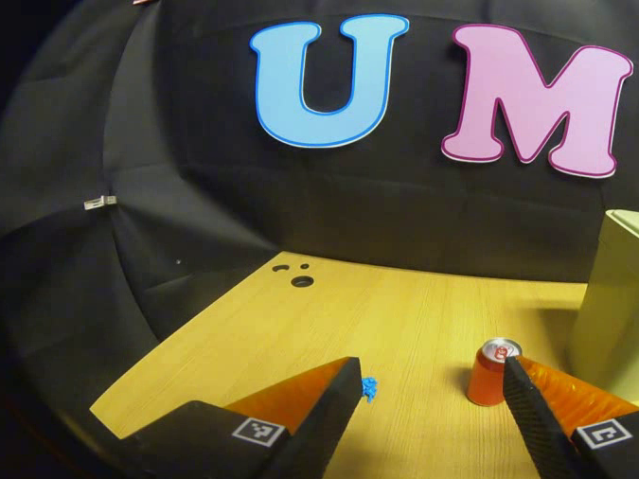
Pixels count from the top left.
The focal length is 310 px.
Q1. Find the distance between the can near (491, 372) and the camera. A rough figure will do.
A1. approx. 12 inches

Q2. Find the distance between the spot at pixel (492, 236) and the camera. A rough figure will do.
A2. approx. 23 inches

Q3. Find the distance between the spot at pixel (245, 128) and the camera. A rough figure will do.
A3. approx. 26 inches

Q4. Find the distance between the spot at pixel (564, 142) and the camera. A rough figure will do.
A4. approx. 15 inches

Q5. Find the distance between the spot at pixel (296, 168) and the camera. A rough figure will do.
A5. approx. 27 inches

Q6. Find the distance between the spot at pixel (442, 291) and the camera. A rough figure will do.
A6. approx. 25 inches

